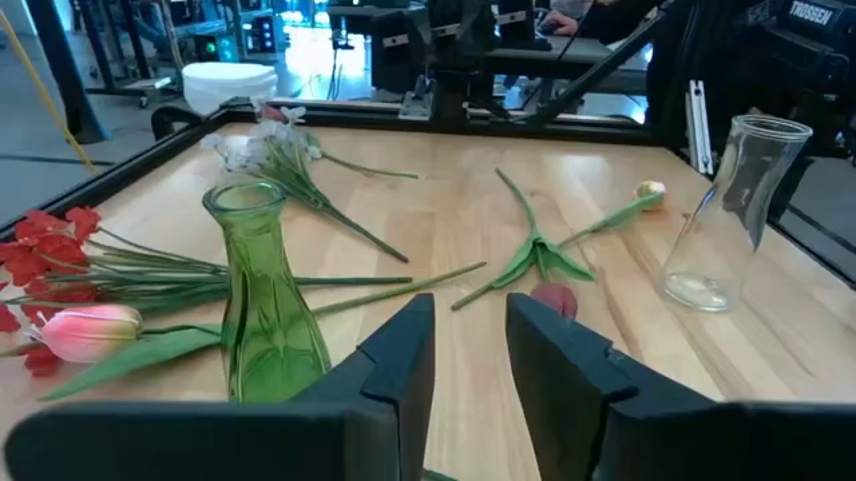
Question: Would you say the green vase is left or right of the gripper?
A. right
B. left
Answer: B

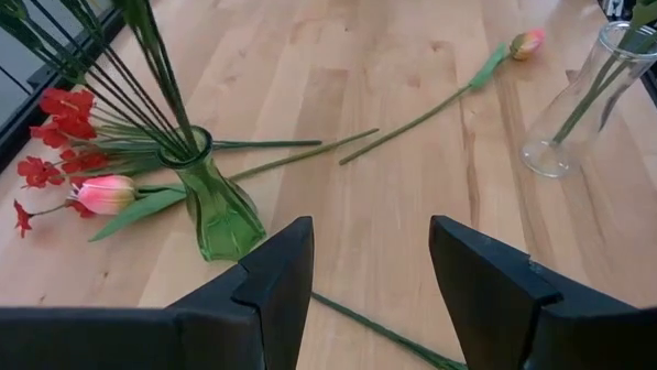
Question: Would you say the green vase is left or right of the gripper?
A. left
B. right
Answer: A

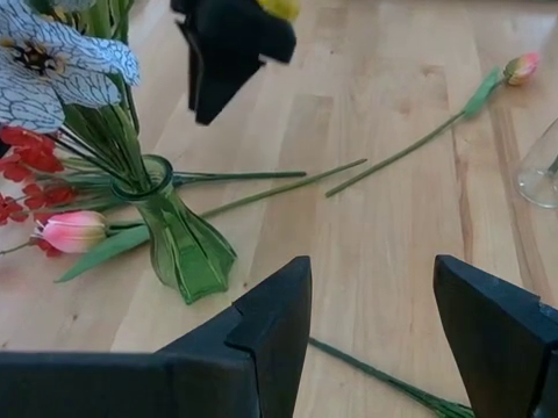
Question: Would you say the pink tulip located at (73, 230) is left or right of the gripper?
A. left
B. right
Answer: A

